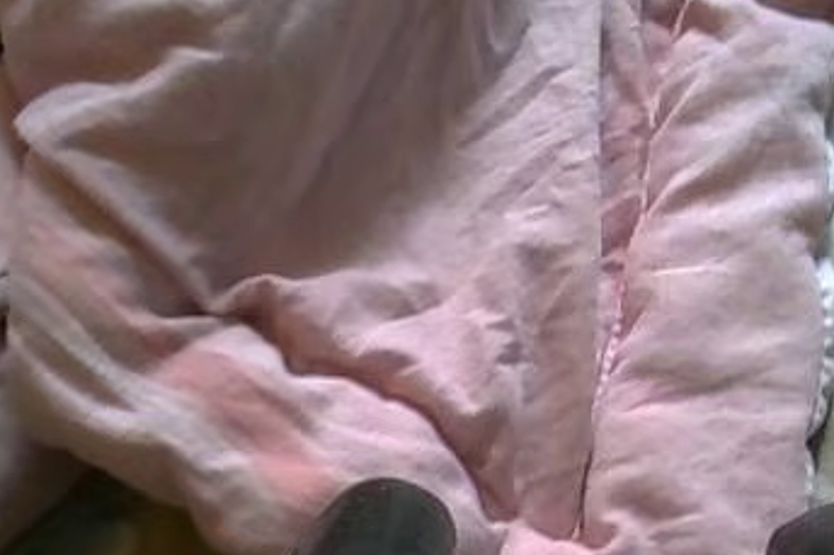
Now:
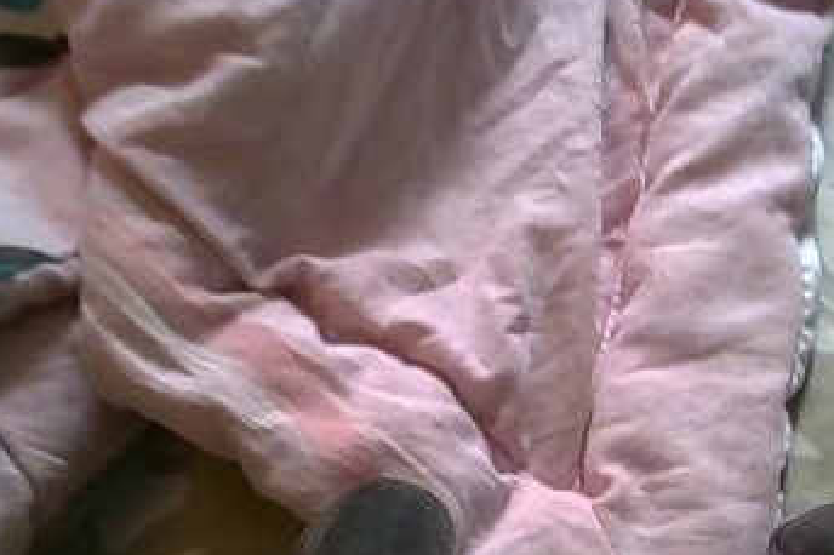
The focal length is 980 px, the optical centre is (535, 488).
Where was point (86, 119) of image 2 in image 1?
[18, 122]
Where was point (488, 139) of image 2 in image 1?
[474, 151]
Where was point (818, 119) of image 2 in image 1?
[831, 135]
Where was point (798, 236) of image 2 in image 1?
[816, 258]
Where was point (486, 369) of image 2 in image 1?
[473, 404]
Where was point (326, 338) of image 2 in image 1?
[291, 368]
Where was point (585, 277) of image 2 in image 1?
[583, 302]
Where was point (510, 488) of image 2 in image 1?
[501, 538]
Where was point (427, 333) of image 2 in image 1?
[407, 363]
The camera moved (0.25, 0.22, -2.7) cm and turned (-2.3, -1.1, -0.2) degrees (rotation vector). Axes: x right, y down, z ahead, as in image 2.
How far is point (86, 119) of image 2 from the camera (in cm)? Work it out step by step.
In image 1: (18, 122)
Lens distortion: small
Corrected for the turn = (18, 122) rotated by (2.3, 1.1, 0.2) degrees = (35, 79)
Parallax in x = 35 - 86 = -51 px
Pixels from centre = 35 - 535 = -500 px
Depth = (focal length · move right - pixels from centre · move ahead) / parallax = (980 · 0.25 - (-500) · (-2.7)) / (-51) = (245 - 1350) / (-51) = -1105 / (-51) = 21.7 cm
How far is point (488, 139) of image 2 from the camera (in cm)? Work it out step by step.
In image 1: (474, 151)
Lens distortion: small
Corrected for the turn = (474, 151) rotated by (2.3, 1.1, 0.2) degrees = (493, 107)
Parallax in y = 107 - 139 = -32 px
Pixels from centre = 107 - 488 = -381 px
Depth = (focal length · move down - pixels from centre · move ahead) / parallax = (980 · 0.22 - (-381) · (-2.7)) / (-32) = (215.6 - 1028.7) / (-32) = -813.1 / (-32) = 25.4 cm
